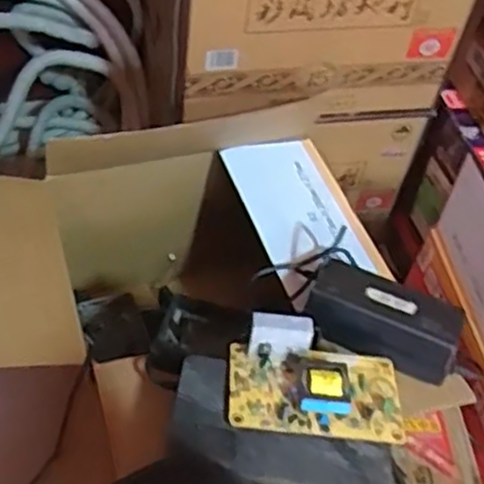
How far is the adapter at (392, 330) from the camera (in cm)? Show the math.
Endpoints: (309, 287), (458, 350)
True span ~ 16.8 cm
Apparent span = sqrt((458 - 309)**2 + (350 - 287)**2) = 162 px
Focal length ~ 700 px
Depth = focal length * true span / apparent span = 700 * 16.8 / 162 = 72.6 cm
